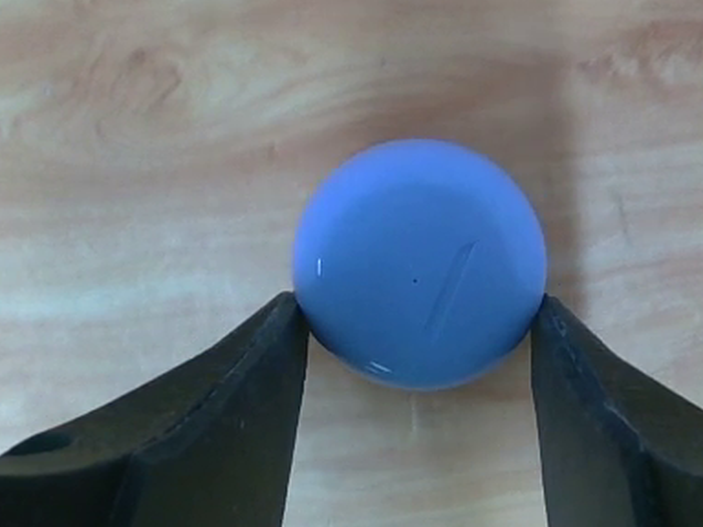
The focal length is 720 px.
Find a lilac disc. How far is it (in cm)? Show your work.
Position in the image: (421, 244)
Endpoints: (307, 206), (531, 319)
Apparent span = sqrt((531 - 307)^2 + (319 - 206)^2) = 251 px
Actual span ≈ 4.6 cm
Distance from the camera = focal length * actual span / apparent span = 720 * 4.6 / 251 = 13.2 cm
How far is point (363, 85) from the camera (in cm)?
14.6
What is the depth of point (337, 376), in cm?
15.6
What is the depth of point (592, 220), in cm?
15.1
